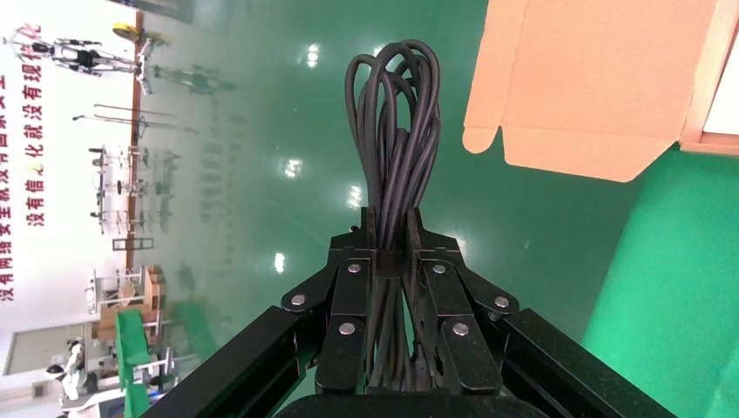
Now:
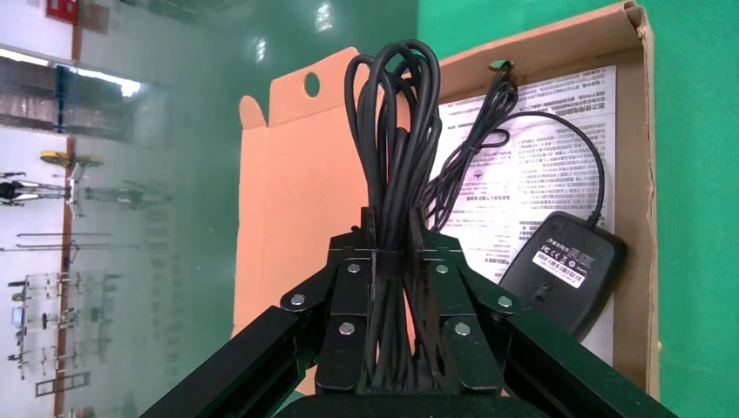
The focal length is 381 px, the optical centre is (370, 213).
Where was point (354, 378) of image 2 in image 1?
on the gripper
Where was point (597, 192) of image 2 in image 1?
out of view
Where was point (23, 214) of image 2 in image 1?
[100, 85]
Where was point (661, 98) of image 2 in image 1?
out of view
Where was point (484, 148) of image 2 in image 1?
out of view
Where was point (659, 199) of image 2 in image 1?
out of view
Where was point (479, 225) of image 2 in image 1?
out of view
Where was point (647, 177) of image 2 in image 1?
out of view
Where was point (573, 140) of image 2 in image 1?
out of view
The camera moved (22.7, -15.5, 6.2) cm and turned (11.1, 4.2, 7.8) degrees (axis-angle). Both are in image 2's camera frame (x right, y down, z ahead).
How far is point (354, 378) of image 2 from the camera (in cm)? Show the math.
Match in image 1: it moves with the camera, so can't triangulate
Estimated depth ≈ 7.8 cm
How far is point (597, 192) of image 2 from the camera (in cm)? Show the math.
Match in image 1: out of view, so can't triangulate
Estimated depth ≈ 22.9 cm
